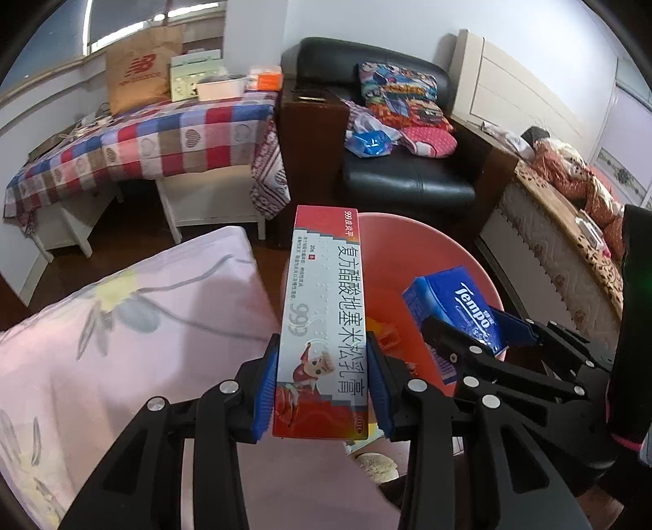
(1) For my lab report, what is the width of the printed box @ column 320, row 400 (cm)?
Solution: about 3.8 cm
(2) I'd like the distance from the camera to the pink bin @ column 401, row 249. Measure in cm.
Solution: about 30.9 cm
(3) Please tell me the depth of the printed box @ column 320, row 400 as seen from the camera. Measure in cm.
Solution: about 9.5 cm
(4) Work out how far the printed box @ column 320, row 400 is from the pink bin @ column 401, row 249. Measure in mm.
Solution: about 252 mm
